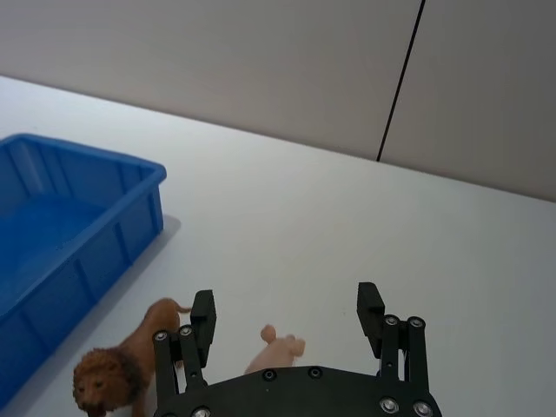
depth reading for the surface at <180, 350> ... 6 inches
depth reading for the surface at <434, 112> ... 18 inches
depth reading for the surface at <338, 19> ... 17 inches
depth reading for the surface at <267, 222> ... 15 inches
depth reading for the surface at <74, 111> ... 22 inches
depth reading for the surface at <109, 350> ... 7 inches
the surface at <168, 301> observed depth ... 9 inches
